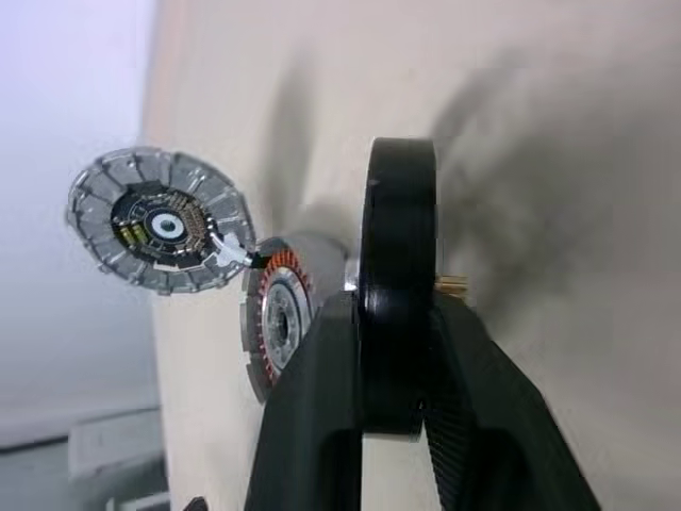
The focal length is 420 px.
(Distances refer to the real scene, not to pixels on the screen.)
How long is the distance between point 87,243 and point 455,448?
0.214 m

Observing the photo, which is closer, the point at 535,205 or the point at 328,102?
the point at 535,205

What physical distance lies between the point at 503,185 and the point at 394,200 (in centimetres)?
5.9

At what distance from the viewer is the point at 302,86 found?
22.9cm

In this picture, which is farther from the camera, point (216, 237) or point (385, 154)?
point (216, 237)

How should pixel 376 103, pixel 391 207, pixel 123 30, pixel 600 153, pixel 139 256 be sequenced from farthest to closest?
1. pixel 123 30
2. pixel 139 256
3. pixel 376 103
4. pixel 600 153
5. pixel 391 207

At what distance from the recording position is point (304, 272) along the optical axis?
18.1 cm

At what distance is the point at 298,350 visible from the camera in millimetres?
74

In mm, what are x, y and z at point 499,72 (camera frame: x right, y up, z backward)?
(50, 57, -129)

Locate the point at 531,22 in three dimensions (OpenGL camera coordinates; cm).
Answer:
(5.6, 6.7, -12.0)

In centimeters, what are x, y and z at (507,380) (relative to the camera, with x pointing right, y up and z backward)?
(2.7, -2.0, -6.7)

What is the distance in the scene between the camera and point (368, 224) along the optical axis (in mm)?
84

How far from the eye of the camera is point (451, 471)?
6.9cm

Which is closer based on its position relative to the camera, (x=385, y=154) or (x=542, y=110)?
(x=385, y=154)

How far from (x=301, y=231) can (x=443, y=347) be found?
176 mm

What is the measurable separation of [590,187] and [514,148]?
0.025 meters

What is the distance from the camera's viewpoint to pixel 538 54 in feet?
0.389

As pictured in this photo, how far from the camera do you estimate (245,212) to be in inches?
8.73

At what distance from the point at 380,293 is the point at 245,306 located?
16.4cm

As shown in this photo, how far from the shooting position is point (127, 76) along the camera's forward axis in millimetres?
682

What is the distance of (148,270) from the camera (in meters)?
0.232

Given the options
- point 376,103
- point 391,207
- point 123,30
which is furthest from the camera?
point 123,30

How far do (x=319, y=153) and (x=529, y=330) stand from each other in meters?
0.141
